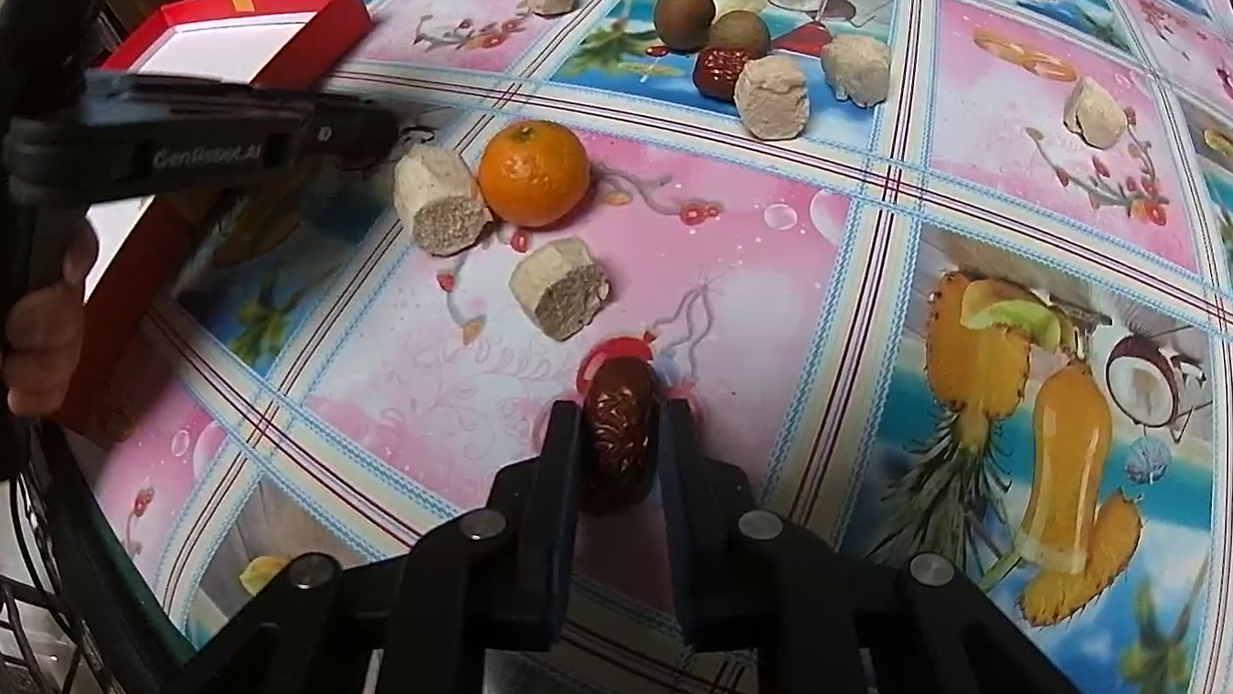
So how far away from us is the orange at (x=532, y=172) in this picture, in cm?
Approximately 15.0 cm

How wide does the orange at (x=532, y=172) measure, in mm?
Approximately 31 mm

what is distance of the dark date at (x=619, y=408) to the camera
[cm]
Approximately 11.9 cm

